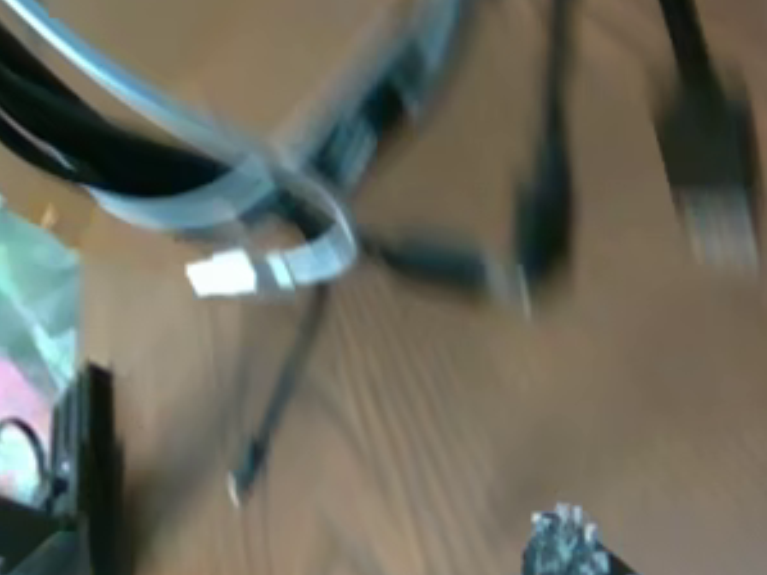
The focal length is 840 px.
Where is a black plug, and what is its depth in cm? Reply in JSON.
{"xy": [709, 152], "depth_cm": 28.2}
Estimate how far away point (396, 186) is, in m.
0.448
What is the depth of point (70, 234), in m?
1.033
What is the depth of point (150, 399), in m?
0.596
